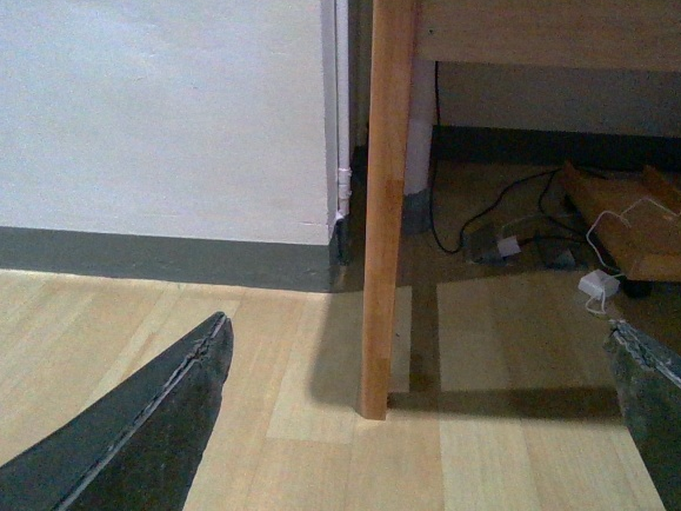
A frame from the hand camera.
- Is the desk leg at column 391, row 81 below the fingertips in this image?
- Nope.
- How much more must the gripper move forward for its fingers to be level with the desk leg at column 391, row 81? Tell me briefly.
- 35.8 cm in the pointing direction.
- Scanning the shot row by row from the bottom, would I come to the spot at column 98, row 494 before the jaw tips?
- Yep.
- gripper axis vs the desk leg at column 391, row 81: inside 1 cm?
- nope
